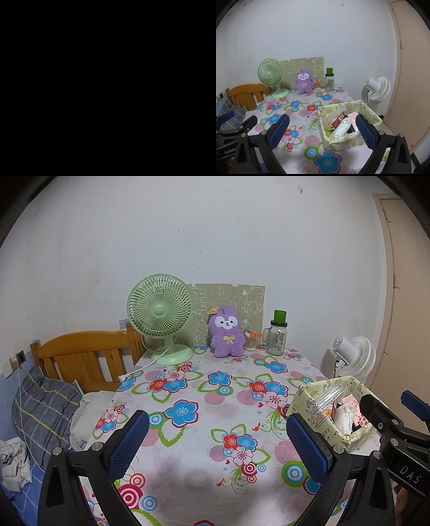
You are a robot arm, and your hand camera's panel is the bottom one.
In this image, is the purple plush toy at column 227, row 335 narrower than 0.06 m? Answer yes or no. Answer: No.
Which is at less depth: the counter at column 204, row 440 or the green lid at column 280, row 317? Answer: The counter.
